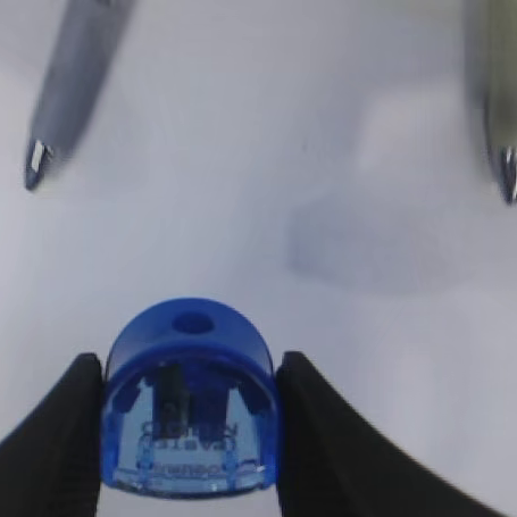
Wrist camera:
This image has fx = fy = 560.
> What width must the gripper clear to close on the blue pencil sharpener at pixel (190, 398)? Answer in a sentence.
Width-wise, the blue pencil sharpener at pixel (190, 398) comes in at 0.032 meters.
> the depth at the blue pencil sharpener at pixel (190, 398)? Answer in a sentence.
The blue pencil sharpener at pixel (190, 398) is at a depth of 0.103 meters.
